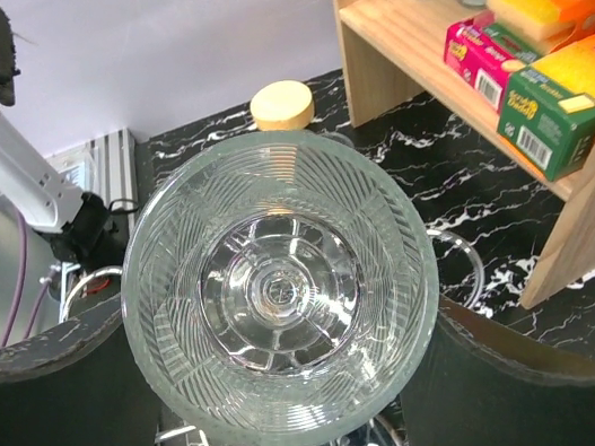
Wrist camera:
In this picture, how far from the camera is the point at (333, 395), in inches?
Estimated at 3.6 in.
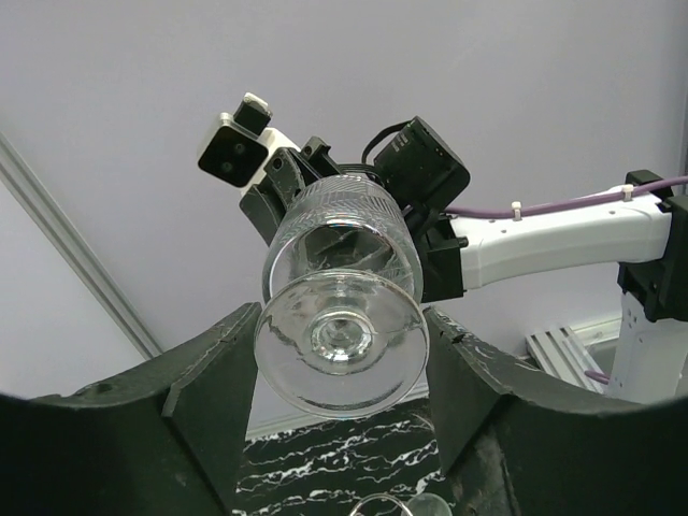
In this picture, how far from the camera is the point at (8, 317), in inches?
Estimated at 23.2 in.
